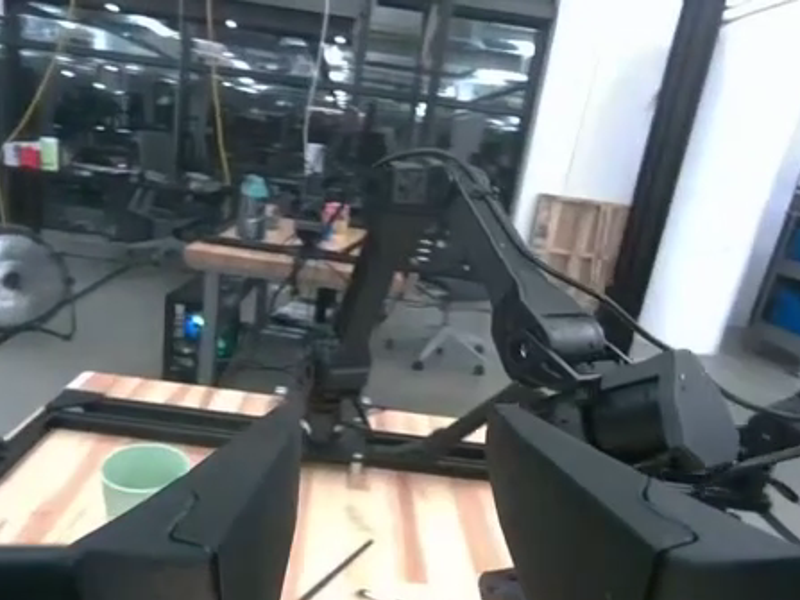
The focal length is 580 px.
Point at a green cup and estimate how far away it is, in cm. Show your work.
Position in the image: (142, 466)
Edges: (104, 492), (173, 447)
Apparent span = sqrt((173 - 104)^2 + (492 - 447)^2) = 82 px
Physical span ≈ 8.1 cm
Distance from the camera = focal length * physical span / apparent span = 580 * 8.1 / 82 = 57.3 cm
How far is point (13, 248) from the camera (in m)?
2.922
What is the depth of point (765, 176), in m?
3.546
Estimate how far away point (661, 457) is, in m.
0.357
